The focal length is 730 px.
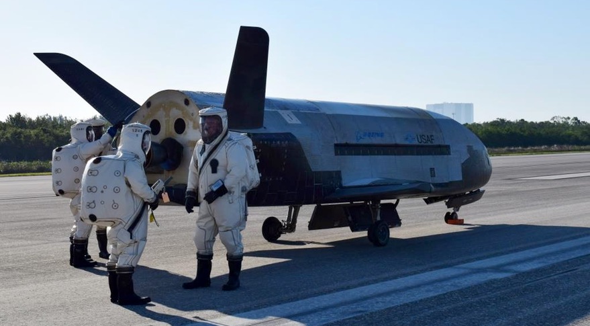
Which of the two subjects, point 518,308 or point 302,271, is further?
point 302,271

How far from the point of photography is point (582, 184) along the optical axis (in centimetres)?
3102

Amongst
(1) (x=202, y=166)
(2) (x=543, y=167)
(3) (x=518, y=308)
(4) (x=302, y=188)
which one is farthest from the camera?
(2) (x=543, y=167)

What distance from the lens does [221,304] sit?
28.2 feet

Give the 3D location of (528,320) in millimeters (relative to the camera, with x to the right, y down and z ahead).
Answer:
(2459, 1661, 7734)

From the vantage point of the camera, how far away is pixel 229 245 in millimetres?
9547

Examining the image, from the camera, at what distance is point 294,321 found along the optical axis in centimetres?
771

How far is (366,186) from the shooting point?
1387 centimetres

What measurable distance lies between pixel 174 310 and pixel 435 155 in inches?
359

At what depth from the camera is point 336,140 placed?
45.1 ft

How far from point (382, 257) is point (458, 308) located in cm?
396

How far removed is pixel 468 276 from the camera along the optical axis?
33.8 ft

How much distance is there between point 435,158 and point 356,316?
8.58 m

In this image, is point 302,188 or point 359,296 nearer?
point 359,296

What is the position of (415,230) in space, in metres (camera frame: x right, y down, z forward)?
(2.69, 1.50, 16.45)

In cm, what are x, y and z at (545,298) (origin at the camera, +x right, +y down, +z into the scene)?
(301, 162, 884)

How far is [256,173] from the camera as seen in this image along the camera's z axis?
10.0 meters

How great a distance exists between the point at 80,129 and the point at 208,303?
454 centimetres

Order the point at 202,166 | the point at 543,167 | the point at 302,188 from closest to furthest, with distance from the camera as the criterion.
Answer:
the point at 202,166 → the point at 302,188 → the point at 543,167

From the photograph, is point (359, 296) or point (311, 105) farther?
point (311, 105)

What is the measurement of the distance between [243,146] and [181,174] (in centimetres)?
217

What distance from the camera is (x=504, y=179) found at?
3559 cm

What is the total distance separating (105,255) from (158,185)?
148 inches
